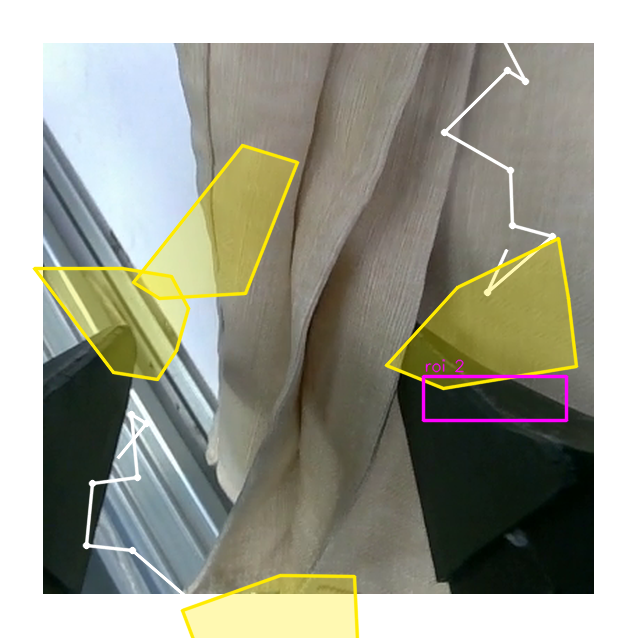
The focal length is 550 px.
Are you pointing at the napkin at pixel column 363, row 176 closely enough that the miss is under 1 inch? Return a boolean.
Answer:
False
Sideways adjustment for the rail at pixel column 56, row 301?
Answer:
4.0 inches left
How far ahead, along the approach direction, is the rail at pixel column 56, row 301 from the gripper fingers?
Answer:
2.9 inches
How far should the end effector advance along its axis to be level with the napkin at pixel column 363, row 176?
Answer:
0.7 inches
